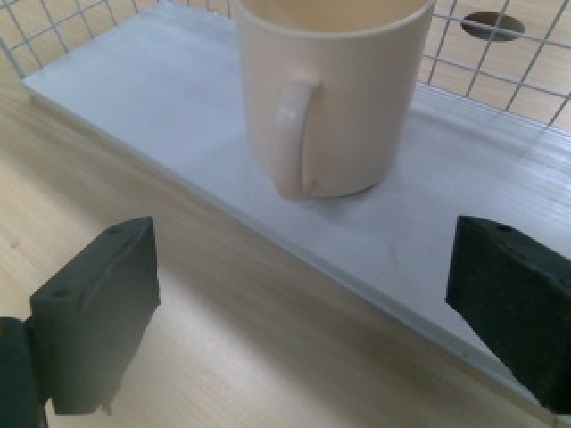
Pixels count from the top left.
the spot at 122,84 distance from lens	0.276 m
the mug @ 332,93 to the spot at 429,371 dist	0.123 m
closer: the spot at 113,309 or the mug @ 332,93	the spot at 113,309
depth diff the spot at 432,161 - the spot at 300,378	0.053 m
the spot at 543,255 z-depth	0.079 m
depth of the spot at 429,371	0.167 m
